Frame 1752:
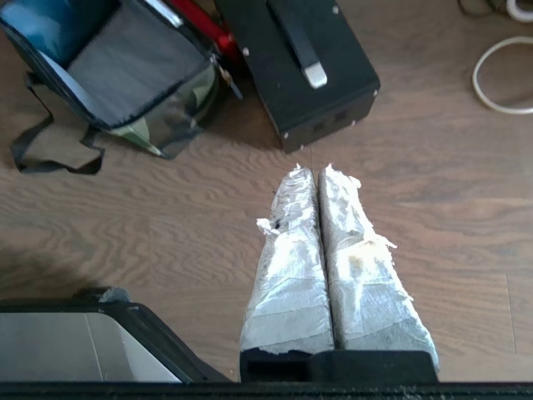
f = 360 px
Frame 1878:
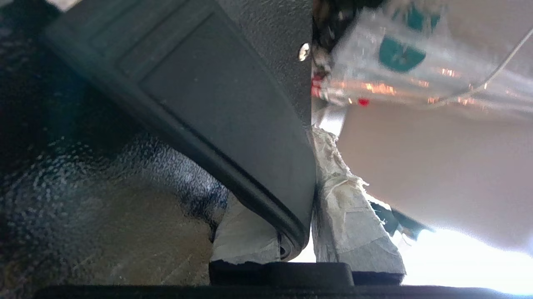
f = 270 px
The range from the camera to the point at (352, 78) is 0.591 metres.
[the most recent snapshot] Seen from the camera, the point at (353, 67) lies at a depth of 0.583 metres.
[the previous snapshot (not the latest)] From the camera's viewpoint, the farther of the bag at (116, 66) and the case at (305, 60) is the bag.
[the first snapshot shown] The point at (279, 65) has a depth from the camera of 0.535 metres.
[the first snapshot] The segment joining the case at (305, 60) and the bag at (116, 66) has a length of 0.410 metres.
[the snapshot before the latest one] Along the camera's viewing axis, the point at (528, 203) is 0.593 metres out.
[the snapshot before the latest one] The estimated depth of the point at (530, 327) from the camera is 0.567 metres.
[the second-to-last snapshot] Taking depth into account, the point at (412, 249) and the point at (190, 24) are 0.512 metres apart.
